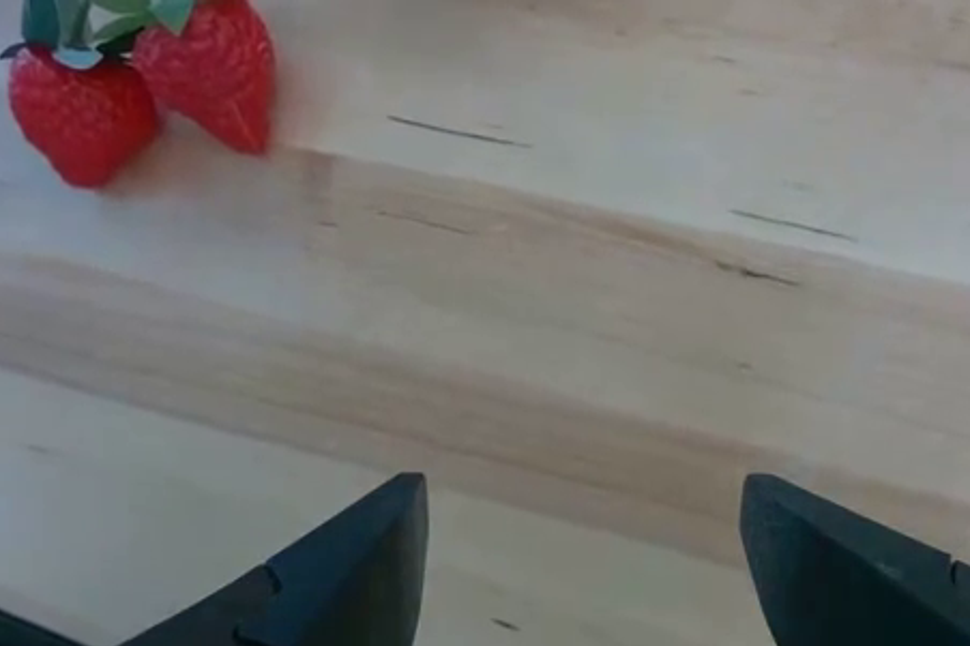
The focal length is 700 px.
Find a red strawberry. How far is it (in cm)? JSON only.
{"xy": [204, 67], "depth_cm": 16.8}
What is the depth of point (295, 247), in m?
0.177
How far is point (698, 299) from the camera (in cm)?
15.4
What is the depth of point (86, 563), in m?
0.183
